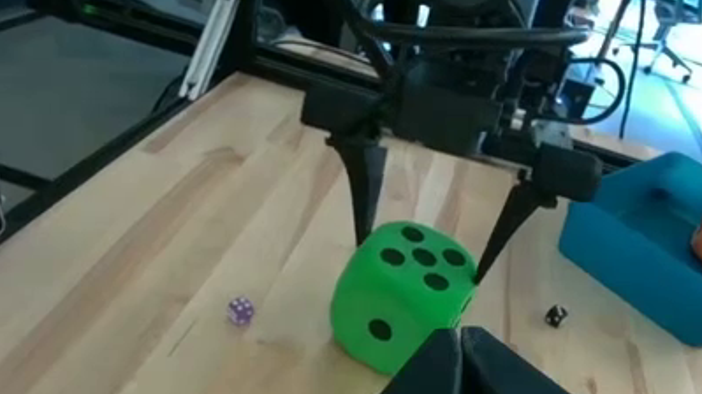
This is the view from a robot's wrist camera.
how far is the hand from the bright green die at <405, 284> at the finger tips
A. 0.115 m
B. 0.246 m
B. 0.246 m
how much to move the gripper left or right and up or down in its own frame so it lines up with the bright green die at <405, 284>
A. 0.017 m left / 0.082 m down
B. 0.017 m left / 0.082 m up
A. 0.017 m left / 0.082 m down
